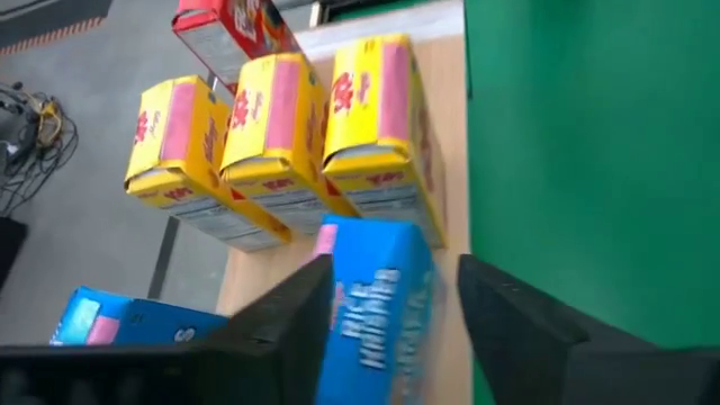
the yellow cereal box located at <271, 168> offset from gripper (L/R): Left by 5.3 cm.
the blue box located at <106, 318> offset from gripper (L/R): Left by 12.7 cm.
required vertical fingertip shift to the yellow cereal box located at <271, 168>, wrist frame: Up by 1.4 cm.
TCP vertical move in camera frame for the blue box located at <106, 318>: Down.
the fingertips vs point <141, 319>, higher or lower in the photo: Higher.
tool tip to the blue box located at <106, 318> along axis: 3.9 cm.
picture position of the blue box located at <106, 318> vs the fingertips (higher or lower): Lower.
